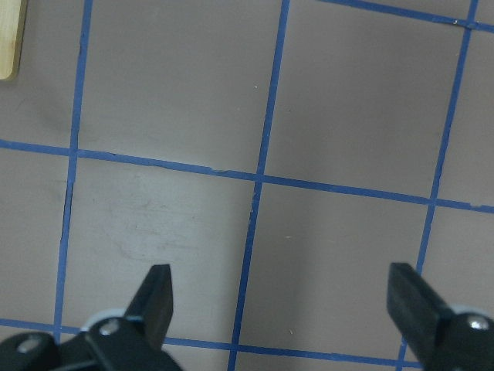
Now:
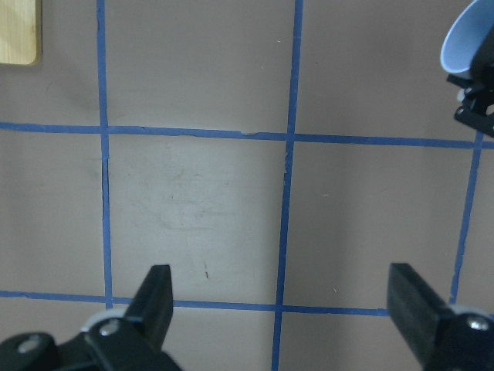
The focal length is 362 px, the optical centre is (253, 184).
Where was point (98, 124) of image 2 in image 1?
[67, 146]
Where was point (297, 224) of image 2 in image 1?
[259, 263]
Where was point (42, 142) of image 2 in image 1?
[6, 159]
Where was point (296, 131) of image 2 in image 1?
[265, 173]
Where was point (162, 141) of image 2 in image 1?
[132, 169]
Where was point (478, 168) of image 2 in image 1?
[432, 223]
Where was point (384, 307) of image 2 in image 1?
[338, 352]
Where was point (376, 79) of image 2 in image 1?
[344, 132]
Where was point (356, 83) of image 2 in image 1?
[326, 133]
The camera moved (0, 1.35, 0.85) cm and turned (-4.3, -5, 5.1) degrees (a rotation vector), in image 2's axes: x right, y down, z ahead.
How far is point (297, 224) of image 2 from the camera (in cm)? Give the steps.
In image 1: (259, 263)
Lens distortion: small
Without the rotation = (259, 263) rotated by (4.3, 5, -5.1) degrees = (296, 233)
Parallax in y = 233 - 224 = 9 px, too small to triangulate
Depth: about 48.2 cm
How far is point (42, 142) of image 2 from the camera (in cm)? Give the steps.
In image 1: (6, 159)
Lens distortion: small
Without the rotation = (6, 159) rotated by (4.3, 5, -5.1) degrees = (46, 153)
Parallax in y = 153 - 142 = 11 px
Pixels from centre = 153 - 184 = -31 px
Depth = (focal length * move down - pixels from centre * move ahead) / parallax = (362 * 1.35 - (-31) * 0.85) / 11 = (488.7 - (-26.35)) / 11 = 515.05 / 11 = 46.8 cm
